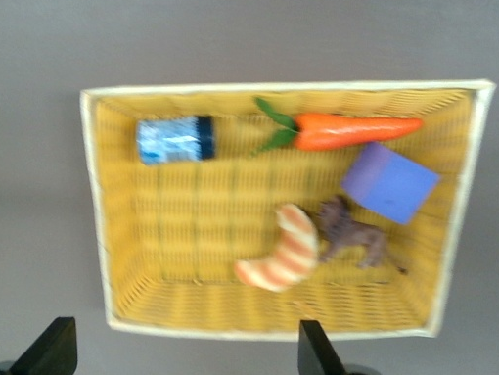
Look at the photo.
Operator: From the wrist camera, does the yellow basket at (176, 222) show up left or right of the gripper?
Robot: I'm going with left.
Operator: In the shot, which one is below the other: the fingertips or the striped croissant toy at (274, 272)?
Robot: In the shot, the fingertips are below the striped croissant toy at (274, 272).
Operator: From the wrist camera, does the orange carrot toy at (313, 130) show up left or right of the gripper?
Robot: I'm going with right.
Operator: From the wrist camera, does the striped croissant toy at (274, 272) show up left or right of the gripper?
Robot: I'm going with right.
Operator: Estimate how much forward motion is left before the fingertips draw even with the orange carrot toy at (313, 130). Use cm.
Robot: The orange carrot toy at (313, 130) is 24.0 cm ahead.
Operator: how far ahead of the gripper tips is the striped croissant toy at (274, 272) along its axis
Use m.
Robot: 0.282 m.
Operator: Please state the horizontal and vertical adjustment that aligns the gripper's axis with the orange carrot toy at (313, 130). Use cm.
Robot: To center the orange carrot toy at (313, 130) on the tool axis, the gripper moves 11.4 cm right and 9.4 cm up.
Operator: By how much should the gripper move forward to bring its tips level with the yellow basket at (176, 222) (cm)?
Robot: 30.5 cm along the approach axis.
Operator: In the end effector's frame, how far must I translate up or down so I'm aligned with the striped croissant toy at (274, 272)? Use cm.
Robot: The gripper's vertical error to the striped croissant toy at (274, 272), expressed in its own frame, is 7.2 cm down.
